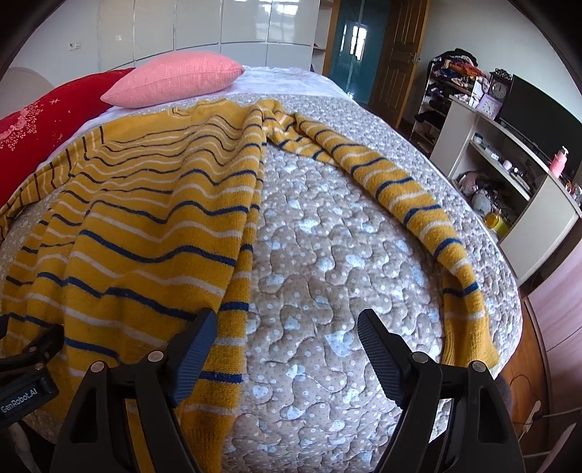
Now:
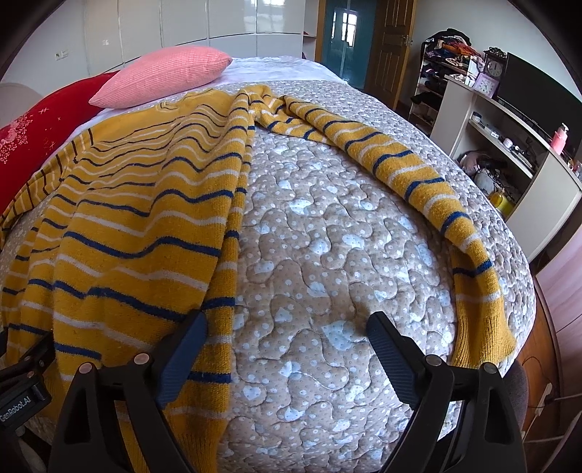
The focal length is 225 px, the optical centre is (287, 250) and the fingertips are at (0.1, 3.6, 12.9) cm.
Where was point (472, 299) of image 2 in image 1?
[459, 317]
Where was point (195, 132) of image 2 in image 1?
[211, 145]
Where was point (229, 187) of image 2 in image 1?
[245, 203]
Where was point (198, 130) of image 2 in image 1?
[214, 143]
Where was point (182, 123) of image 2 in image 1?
[197, 133]
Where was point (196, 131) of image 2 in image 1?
[211, 144]
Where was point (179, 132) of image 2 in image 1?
[195, 142]
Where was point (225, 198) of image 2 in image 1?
[241, 213]
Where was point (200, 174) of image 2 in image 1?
[216, 187]
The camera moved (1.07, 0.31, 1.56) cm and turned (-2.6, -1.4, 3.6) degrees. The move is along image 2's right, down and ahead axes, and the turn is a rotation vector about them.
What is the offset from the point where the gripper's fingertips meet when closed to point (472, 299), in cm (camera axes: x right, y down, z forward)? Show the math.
Match in image 1: (459, 317)
Lens distortion: too large to triangulate
Estimated depth ~ 11.6 cm
Right of the camera ~ 13.2 cm
Down from the camera ~ 3.5 cm
Offset = (right, down, depth) - fingertips = (13.2, 3.5, 11.6) - (0.1, 3.6, 12.9) = (13.1, -0.1, -1.3) cm
Is that point where the fingertips would close? no
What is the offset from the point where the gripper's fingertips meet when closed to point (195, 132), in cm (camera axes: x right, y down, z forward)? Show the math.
Match in image 1: (211, 145)
Lens distortion: too large to triangulate
Estimated depth ~ 19.5 cm
Right of the camera ~ -9.5 cm
Down from the camera ~ -12.2 cm
Offset = (right, down, depth) - fingertips = (-9.5, -12.2, 19.5) - (0.1, 3.6, 12.9) = (-9.6, -15.8, 6.6) cm
Is that point where the fingertips would close? no
